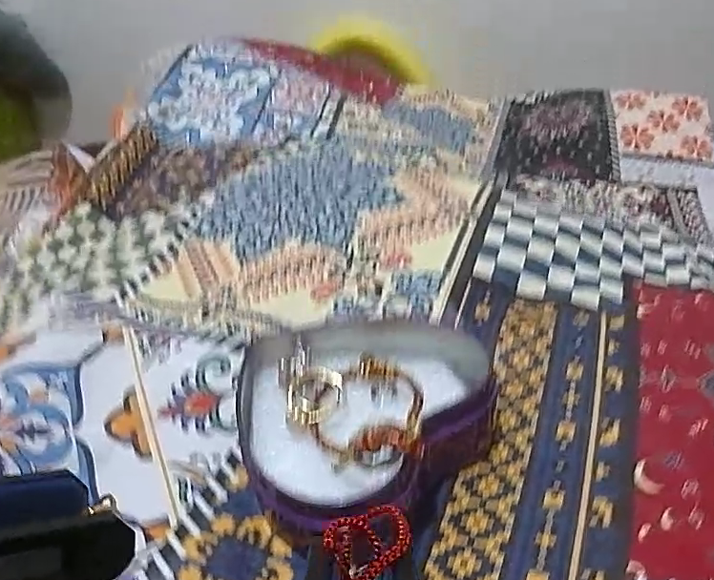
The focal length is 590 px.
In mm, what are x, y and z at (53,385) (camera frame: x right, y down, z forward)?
(-140, 39, 245)

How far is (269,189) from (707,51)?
1.25 m

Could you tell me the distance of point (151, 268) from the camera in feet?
1.11

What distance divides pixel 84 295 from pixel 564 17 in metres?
1.25

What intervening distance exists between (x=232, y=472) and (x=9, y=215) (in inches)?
37.36

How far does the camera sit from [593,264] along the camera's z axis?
1.053ft

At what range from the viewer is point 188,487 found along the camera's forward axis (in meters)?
0.21

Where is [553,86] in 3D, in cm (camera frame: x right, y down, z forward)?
(45.4, -49.8, 129.1)

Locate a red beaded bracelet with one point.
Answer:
(366,541)

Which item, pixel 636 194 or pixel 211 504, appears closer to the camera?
pixel 211 504

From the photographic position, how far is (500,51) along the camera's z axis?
50.37 inches

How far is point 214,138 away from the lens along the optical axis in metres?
0.60

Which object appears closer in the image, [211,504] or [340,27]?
[211,504]

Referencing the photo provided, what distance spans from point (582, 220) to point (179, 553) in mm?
294

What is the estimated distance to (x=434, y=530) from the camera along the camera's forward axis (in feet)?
0.61

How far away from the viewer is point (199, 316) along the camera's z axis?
0.975ft

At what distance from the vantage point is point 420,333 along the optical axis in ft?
0.77

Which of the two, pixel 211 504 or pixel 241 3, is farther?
pixel 241 3
